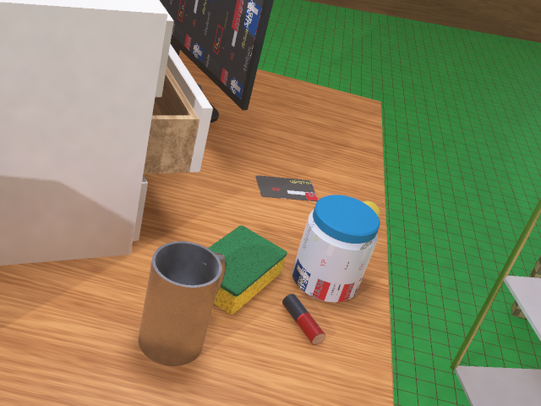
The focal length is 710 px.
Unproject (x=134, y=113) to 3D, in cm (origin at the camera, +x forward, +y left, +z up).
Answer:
(72.3, 13.9, 9.1)

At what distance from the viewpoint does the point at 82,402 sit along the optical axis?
2.139ft

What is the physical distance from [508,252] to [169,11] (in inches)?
63.99

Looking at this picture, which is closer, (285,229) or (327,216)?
(327,216)

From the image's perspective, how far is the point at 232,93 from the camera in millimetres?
957

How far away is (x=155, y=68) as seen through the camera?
27.65 inches

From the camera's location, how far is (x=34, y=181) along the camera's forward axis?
725 mm

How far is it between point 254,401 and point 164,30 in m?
0.37

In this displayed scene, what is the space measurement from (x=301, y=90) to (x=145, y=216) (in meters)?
0.53

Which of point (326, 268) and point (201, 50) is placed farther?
point (201, 50)

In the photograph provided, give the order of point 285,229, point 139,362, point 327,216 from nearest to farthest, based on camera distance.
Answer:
point 139,362 < point 327,216 < point 285,229

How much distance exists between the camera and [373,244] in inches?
32.01

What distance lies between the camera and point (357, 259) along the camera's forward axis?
0.81 metres

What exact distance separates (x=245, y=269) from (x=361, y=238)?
0.14m

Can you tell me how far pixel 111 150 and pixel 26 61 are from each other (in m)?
0.13

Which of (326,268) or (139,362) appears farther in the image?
(326,268)

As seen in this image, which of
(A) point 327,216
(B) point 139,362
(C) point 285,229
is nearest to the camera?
(B) point 139,362

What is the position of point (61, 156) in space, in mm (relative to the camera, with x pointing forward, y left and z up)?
(720, 213, 47)

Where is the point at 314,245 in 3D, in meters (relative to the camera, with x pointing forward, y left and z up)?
(0.810, -0.051, -0.049)

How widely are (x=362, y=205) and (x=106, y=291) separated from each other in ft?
1.02

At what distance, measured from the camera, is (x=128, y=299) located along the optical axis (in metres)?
0.78

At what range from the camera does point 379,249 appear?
3.153ft

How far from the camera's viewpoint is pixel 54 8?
2.058 ft
